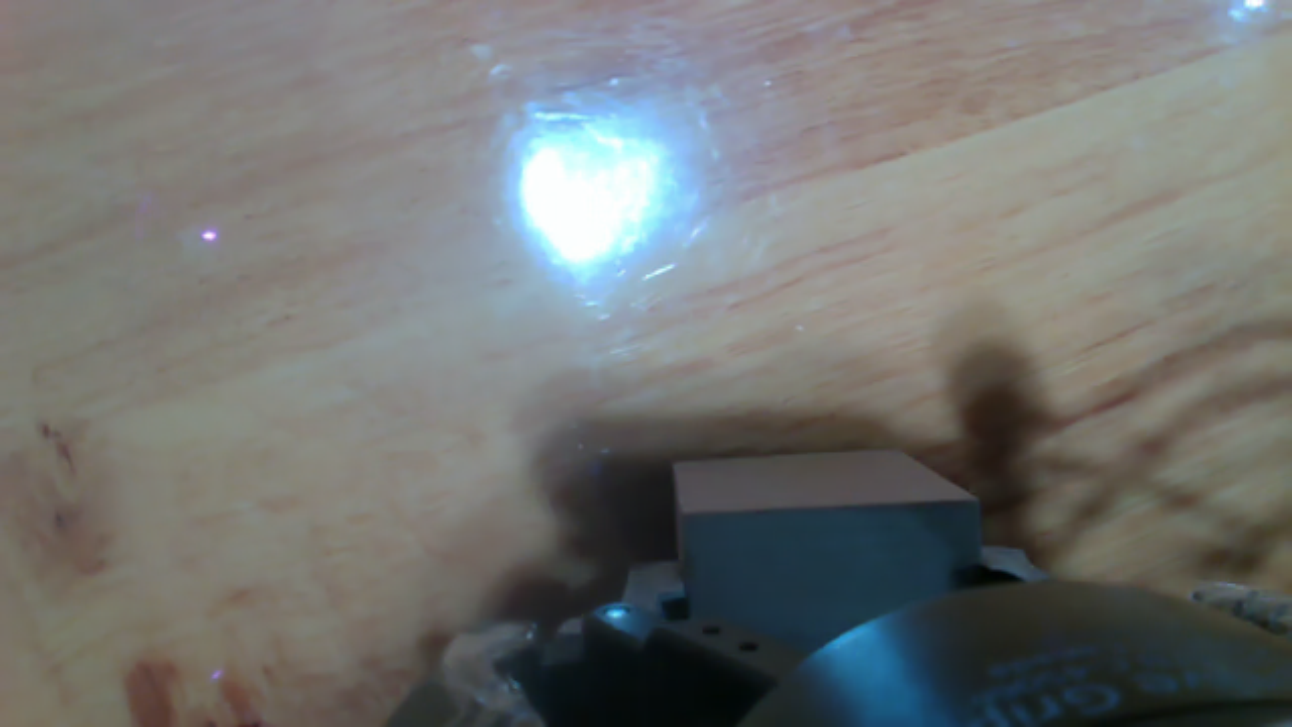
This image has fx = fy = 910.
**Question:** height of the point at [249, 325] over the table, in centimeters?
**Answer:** 0.0 centimetres.

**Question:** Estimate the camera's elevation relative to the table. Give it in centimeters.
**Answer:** 24.6 centimetres.

